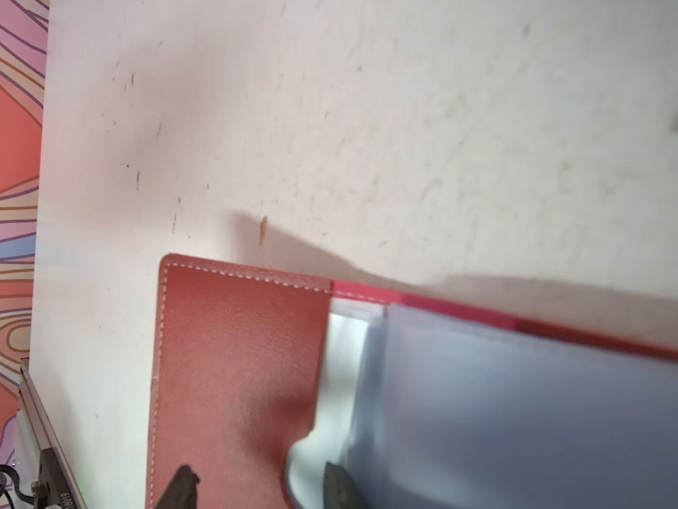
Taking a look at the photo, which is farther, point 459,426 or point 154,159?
point 154,159

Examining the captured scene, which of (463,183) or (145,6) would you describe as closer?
(463,183)

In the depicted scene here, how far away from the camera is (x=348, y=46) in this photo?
0.110 m

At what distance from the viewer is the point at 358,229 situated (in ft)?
0.341

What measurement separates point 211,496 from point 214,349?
4.5cm

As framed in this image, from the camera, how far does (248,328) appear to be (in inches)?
4.05

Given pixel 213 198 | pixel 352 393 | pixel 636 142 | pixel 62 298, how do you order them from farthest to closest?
pixel 62 298
pixel 213 198
pixel 352 393
pixel 636 142

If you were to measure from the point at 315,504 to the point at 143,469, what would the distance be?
0.138 m

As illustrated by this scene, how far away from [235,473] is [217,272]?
58mm

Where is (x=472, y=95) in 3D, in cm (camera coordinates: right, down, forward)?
(2.7, -3.2, 8.9)

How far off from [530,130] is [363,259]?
4.3 cm

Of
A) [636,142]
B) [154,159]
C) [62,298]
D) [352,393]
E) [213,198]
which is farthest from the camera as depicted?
[62,298]

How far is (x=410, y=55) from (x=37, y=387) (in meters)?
0.498

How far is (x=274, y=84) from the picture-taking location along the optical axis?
0.421 feet

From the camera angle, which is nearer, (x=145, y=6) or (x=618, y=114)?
(x=618, y=114)

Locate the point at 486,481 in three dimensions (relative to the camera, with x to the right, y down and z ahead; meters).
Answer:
(0.027, 0.041, 0.076)

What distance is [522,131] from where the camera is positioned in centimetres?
8.3

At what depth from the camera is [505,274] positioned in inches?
3.26

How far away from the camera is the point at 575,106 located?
79 millimetres

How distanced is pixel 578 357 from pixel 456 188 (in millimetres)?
38

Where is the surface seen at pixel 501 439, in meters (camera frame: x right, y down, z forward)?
(0.029, 0.033, 0.075)

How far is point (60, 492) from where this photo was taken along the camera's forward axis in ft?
0.822

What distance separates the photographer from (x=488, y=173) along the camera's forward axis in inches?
3.39
